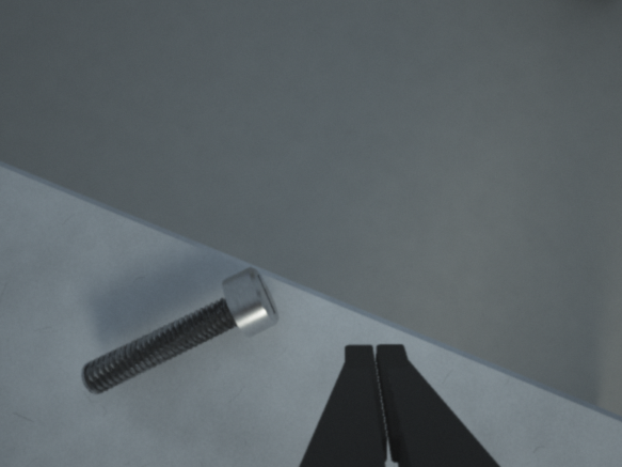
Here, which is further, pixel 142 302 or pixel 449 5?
pixel 449 5

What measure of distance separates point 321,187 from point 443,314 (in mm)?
441

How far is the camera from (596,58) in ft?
3.369

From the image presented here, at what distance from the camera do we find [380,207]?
0.991m

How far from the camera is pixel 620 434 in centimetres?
13.1

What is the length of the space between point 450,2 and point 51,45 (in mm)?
1157

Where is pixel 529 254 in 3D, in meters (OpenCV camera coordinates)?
(0.550, 0.053, 0.928)

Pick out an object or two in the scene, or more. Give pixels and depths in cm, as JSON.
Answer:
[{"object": "bolt", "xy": [188, 332], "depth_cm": 13.8}]

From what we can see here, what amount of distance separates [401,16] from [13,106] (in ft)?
3.644

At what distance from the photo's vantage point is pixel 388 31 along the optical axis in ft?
3.619

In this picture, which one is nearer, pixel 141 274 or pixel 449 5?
pixel 141 274

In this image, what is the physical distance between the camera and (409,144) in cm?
102.2

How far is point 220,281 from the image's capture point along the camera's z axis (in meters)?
0.158

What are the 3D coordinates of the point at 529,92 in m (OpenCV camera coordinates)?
(0.609, -0.392, 1.023)

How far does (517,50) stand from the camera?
1.054m

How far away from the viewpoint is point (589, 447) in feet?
0.432

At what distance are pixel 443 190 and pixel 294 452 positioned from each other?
36.76 inches
